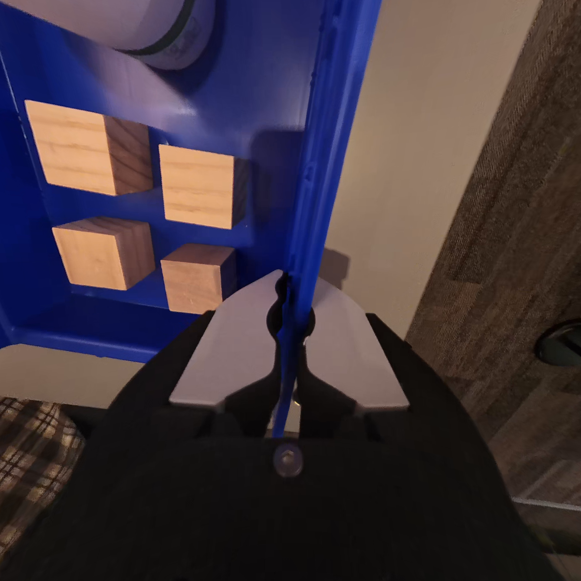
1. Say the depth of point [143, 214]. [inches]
7.0 inches.
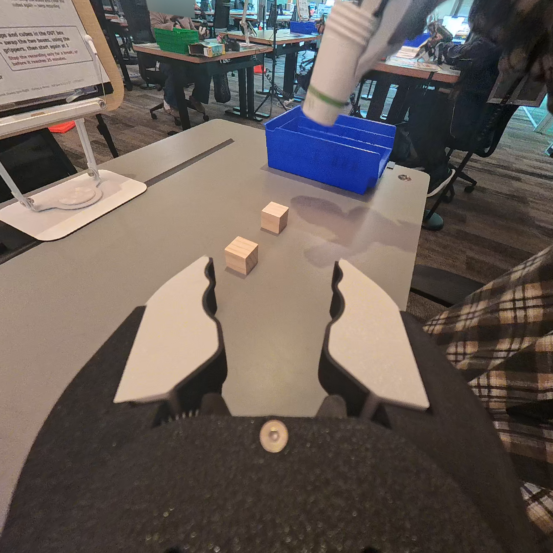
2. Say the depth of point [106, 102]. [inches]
16.8 inches.
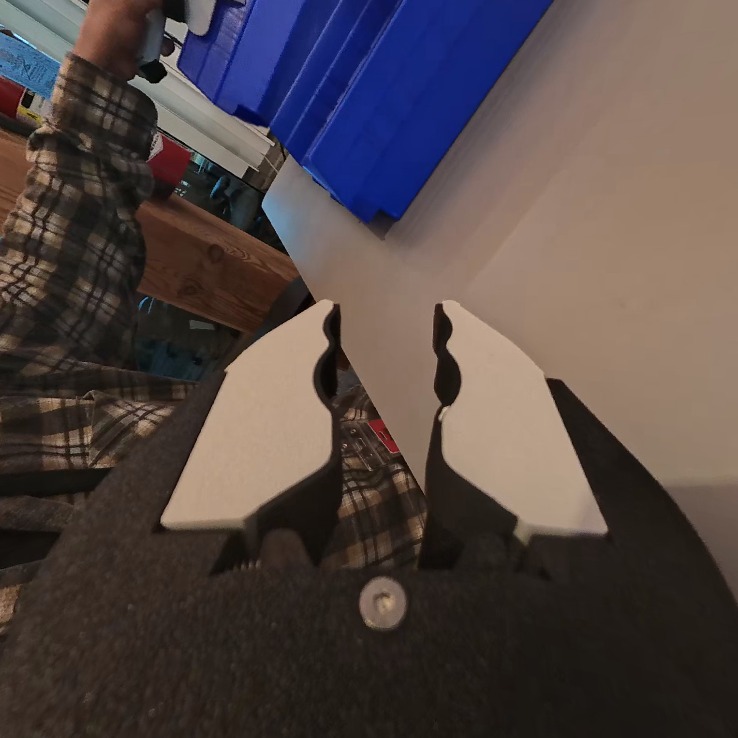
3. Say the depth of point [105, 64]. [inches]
16.2 inches.
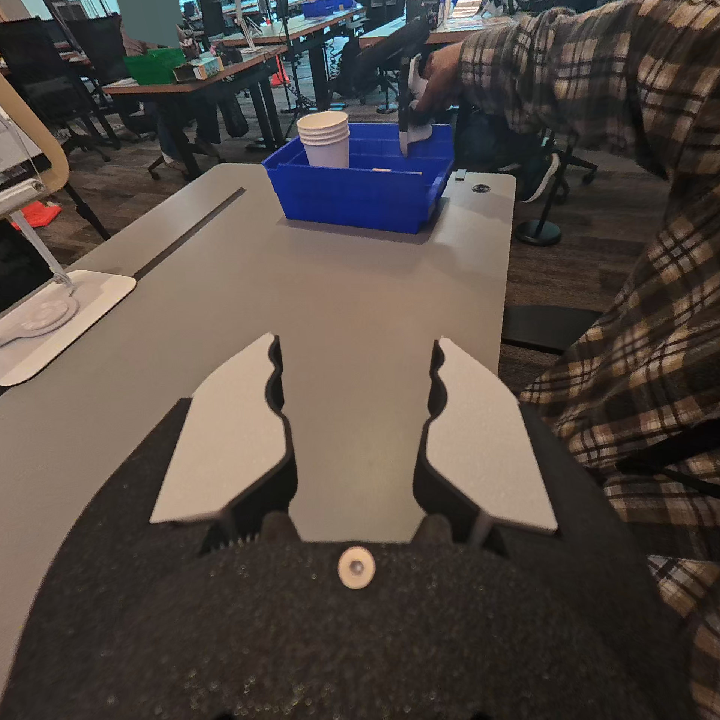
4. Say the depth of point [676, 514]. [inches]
8.3 inches.
